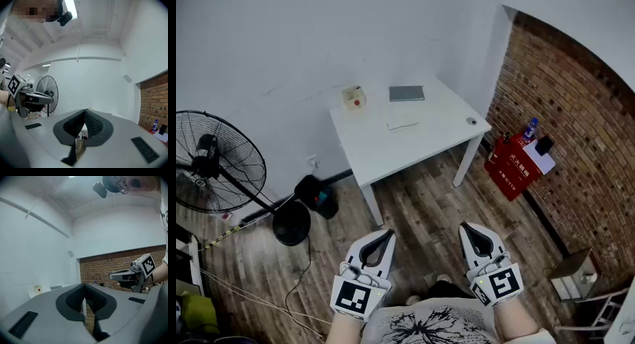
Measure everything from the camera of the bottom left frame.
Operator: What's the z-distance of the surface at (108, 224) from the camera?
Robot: 1.31 m.
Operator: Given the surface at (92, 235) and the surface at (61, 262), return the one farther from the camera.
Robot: The surface at (92, 235).
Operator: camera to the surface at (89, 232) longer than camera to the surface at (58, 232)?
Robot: Yes.
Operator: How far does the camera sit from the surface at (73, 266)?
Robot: 1.52 m.
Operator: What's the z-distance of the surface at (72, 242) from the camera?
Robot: 1.69 m.
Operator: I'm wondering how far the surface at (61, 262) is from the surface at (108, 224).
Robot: 1.82 m.
